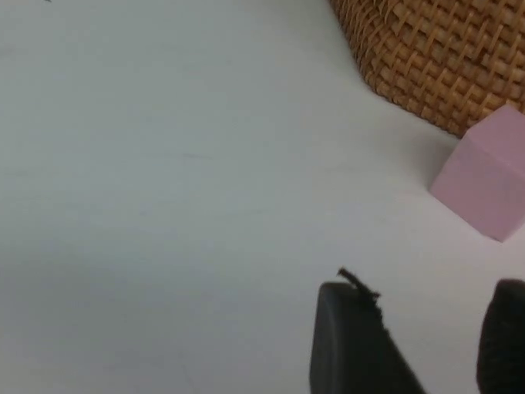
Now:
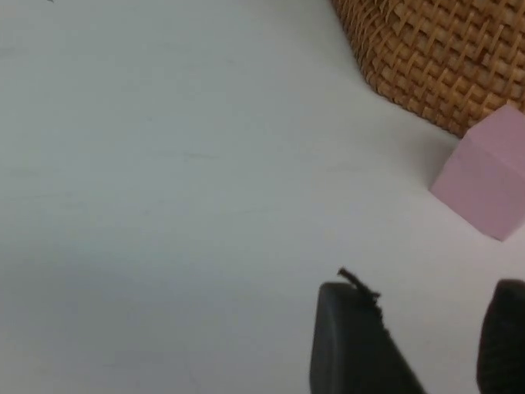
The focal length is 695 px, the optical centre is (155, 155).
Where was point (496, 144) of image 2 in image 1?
[495, 145]
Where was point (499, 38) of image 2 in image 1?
[498, 38]
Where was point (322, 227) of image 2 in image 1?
[321, 228]
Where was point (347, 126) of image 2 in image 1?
[346, 126]
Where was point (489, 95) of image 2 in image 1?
[489, 95]
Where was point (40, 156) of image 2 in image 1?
[38, 156]
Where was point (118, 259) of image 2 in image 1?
[116, 260]
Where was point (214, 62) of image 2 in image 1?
[213, 62]
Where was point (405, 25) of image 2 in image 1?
[404, 25]
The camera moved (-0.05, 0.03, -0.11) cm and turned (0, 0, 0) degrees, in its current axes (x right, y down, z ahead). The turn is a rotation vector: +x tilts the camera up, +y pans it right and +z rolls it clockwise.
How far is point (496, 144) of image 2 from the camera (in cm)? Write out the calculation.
In image 1: (495, 145)
Lens distortion: small
Corrected for the turn = (495, 145) rotated by (0, 0, 0) degrees = (495, 145)
Shift in x = 495 - 496 = -1 px, too small to triangulate
Estimated depth ≈ 26.9 cm
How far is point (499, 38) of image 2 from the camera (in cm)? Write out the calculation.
In image 1: (498, 38)
Lens distortion: small
Corrected for the turn = (498, 38) rotated by (0, 0, 0) degrees = (498, 38)
Shift in x = 498 - 499 = -1 px, too small to triangulate
Estimated depth ≈ 29.2 cm
